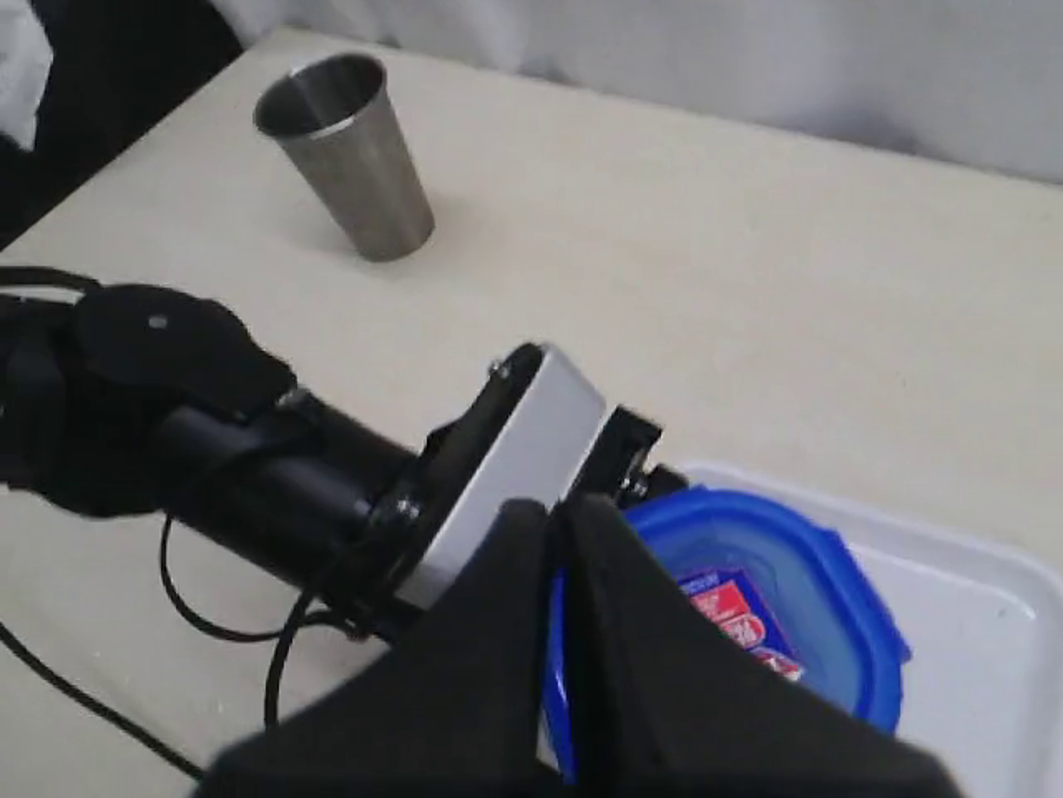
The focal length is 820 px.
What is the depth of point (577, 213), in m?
0.580
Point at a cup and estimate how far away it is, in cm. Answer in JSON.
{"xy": [352, 153], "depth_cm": 51.6}
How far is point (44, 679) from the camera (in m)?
0.456
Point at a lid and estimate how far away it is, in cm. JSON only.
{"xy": [796, 582], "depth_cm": 21.4}
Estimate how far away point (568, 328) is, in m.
0.516
